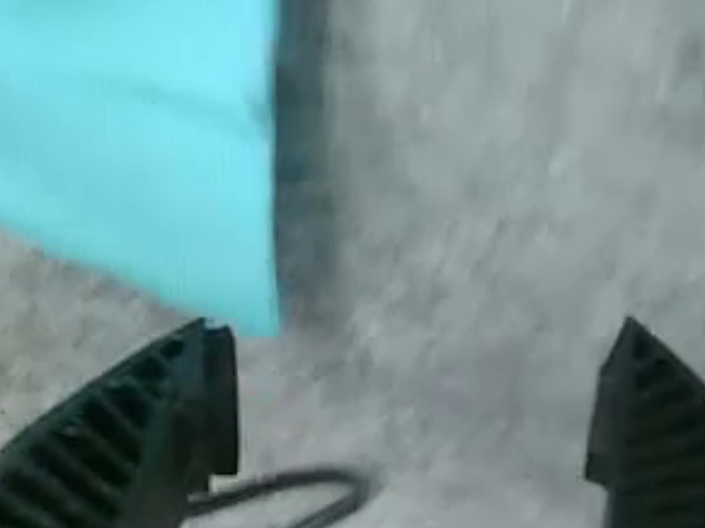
From the camera's point of view, is the point at [49, 192] or the point at [635, 398] farther away? Use a full sentence.
Answer: For the point at [635, 398] versus the point at [49, 192], the deeper object is the point at [49, 192].
Can you measure the point at [178, 289] to the point at [231, 202]? Answer in millimetres. Use a full sentence.
Answer: The point at [178, 289] and the point at [231, 202] are 23 millimeters apart.
Compute the depth difference, the point at [178, 289] minus the point at [599, 76]. Answer in millimetres. Use a full sentence.
Answer: Subtracting the depth of the point at [599, 76] from that of the point at [178, 289] gives 30 millimeters.
What depth does the camera see the point at [175, 245] at? Answer in millimetres. Use a full sentence.
Answer: Looking through the camera, the point at [175, 245] is about 194 millimeters away.
If you stretched a string from the point at [199, 61] straight to the point at [635, 398], how long would it be? Answer in millimetres. Use a full sentence.
Answer: Going straight from the point at [199, 61] to the point at [635, 398] covers 90 millimeters.
How far off is the point at [231, 202] from whoever took this picture? Answer in millimetres. Use a full sentence.
Answer: From where the picture was taken, the point at [231, 202] is about 187 millimeters away.
